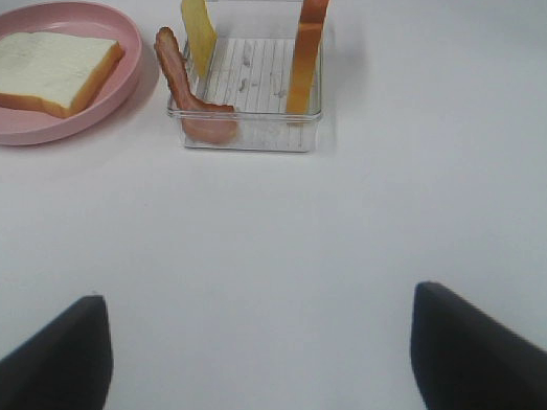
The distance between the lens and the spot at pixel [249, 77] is 54 cm.
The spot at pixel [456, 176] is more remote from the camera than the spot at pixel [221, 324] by 8 cm.
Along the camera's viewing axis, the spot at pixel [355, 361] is 36 cm out.
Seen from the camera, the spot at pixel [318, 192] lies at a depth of 44 cm.
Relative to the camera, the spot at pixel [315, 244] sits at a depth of 41 cm.
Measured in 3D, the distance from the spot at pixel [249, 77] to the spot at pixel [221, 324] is 27 cm.
